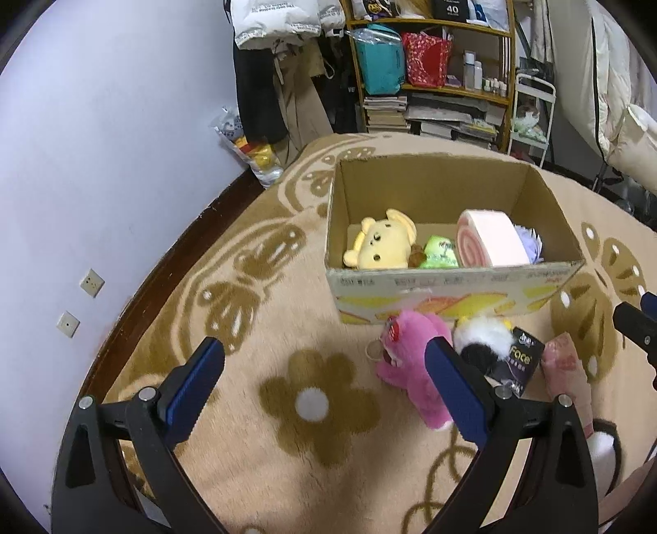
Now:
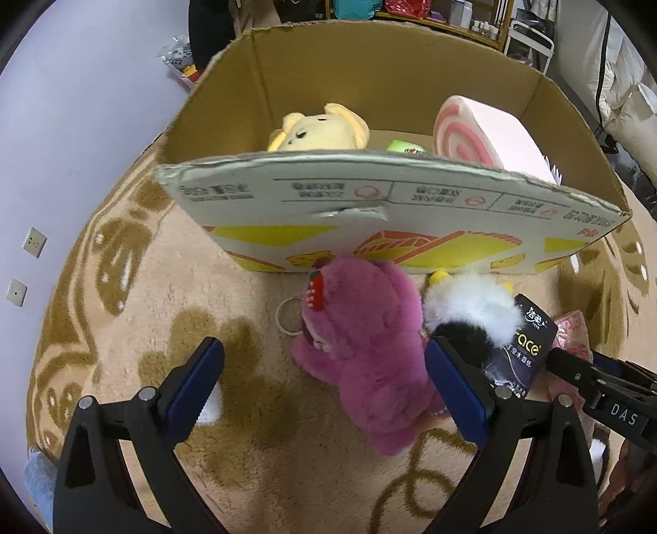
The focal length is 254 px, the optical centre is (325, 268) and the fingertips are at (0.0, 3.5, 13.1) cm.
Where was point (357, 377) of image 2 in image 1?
[418, 382]
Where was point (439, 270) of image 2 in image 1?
[462, 317]
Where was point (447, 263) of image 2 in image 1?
[466, 312]
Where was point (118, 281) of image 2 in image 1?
[229, 329]
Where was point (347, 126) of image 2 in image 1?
[403, 230]
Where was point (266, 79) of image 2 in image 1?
[347, 193]
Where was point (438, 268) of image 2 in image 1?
[461, 315]
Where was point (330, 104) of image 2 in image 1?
[390, 210]
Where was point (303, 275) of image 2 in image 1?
[381, 325]
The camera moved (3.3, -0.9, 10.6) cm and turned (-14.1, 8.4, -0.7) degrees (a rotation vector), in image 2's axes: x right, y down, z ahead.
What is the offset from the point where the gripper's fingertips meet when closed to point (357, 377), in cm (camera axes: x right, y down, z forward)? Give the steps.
Same point in image 1: (418, 382)
Lens distortion: too large to triangulate
Estimated depth ≈ 10.8 cm
Right of the camera ≈ 1.5 cm
Down from the camera ≈ 5.0 cm
From the fingertips = (right, down, depth) − fingertips = (1.5, 5.0, 10.8) − (0.0, 3.5, 13.1) = (1.5, 1.5, -2.3) cm
Between the fingers? maybe
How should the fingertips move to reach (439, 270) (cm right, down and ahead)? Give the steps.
Same point in image 1: (462, 317)
Lens distortion: too large to triangulate
Estimated depth ≈ 15.3 cm
Right of the camera ≈ 7.4 cm
Down from the camera ≈ 0.1 cm
From the fingertips = (right, down, depth) − fingertips = (7.4, 0.1, 15.3) − (0.0, 3.5, 13.1) = (7.4, -3.4, 2.2) cm
Between the fingers? no
